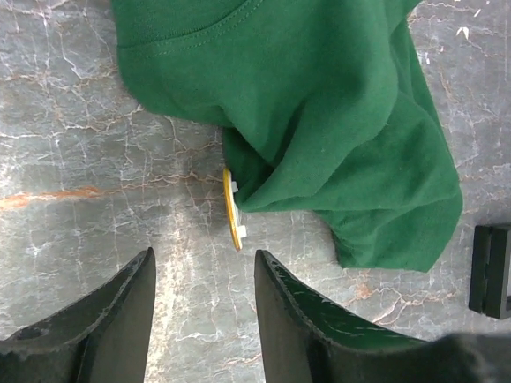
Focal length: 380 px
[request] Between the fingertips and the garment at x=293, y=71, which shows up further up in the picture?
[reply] the garment at x=293, y=71
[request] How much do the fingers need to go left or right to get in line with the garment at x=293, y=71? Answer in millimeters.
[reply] right by 39 mm
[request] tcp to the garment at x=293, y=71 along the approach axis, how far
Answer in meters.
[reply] 0.07 m
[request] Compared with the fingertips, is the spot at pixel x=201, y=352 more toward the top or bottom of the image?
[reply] bottom
